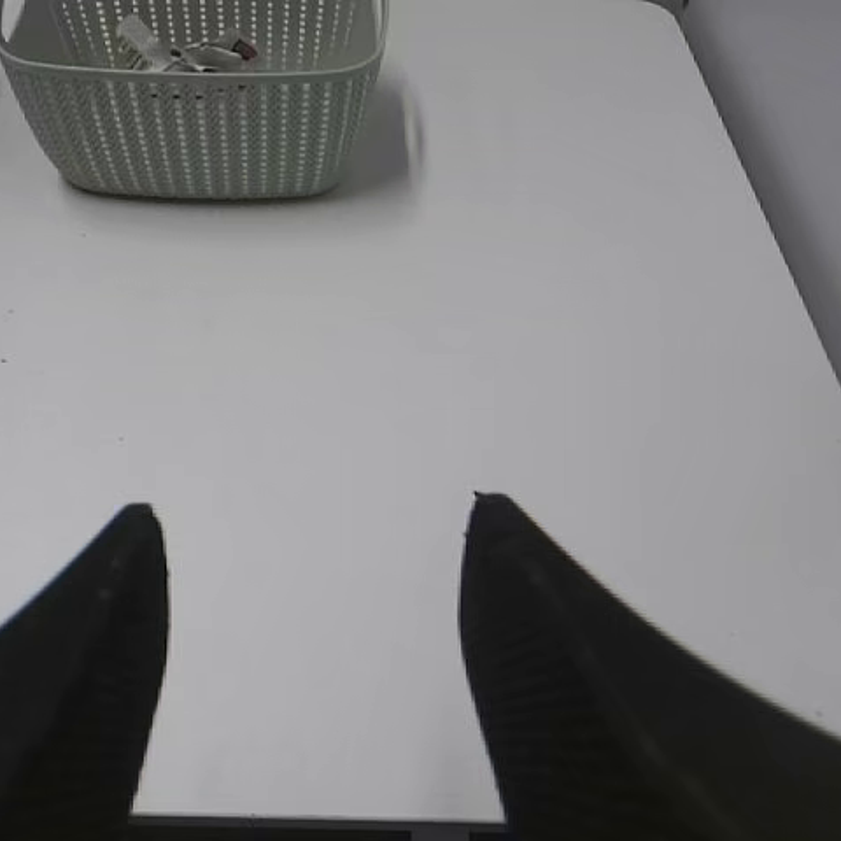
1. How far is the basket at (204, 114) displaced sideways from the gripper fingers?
left: 2.1 in
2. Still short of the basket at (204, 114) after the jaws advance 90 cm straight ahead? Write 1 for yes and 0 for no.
0
